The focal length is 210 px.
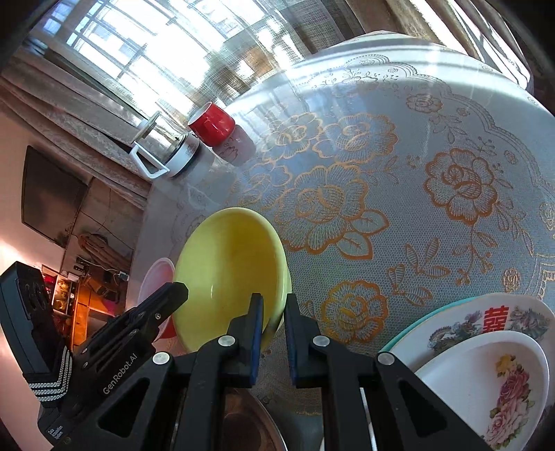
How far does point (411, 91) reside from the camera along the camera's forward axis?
0.681 feet

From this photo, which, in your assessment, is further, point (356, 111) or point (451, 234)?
point (356, 111)

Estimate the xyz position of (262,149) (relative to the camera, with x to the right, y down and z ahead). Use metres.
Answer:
(-0.018, -0.155, 0.333)

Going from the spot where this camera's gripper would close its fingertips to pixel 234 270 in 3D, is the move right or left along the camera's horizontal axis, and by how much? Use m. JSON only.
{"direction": "left", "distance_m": 0.033}

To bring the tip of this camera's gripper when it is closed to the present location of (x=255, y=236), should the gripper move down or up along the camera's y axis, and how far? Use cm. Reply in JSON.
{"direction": "up", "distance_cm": 4.0}

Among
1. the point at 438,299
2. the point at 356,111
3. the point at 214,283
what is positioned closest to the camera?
the point at 438,299

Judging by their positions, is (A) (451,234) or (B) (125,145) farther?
(B) (125,145)

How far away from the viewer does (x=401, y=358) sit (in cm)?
9.3

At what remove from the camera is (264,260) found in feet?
0.506

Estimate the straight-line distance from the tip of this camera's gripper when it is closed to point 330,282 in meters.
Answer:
0.071

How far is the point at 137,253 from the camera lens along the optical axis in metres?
0.474

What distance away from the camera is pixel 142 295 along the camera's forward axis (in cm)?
27.0

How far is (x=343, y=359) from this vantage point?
0.212ft

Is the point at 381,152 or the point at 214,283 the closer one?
the point at 214,283

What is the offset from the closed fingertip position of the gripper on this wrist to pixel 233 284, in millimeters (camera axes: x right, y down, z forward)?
(-33, -2, 38)

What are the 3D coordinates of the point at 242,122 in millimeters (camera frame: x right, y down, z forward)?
(-71, -279, 438)

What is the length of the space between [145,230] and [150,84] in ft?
2.279

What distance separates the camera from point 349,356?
0.066 meters

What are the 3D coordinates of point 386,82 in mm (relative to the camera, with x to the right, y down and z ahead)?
(190, -266, 241)

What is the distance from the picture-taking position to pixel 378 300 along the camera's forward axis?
0.150m

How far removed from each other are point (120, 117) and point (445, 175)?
1.088 m

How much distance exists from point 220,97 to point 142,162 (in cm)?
54.1

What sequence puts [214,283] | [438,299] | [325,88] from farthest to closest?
[325,88], [214,283], [438,299]

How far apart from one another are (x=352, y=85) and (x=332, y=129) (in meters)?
0.135

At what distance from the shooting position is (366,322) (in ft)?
0.487

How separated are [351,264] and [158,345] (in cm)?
31.3

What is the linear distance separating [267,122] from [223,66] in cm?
61.5
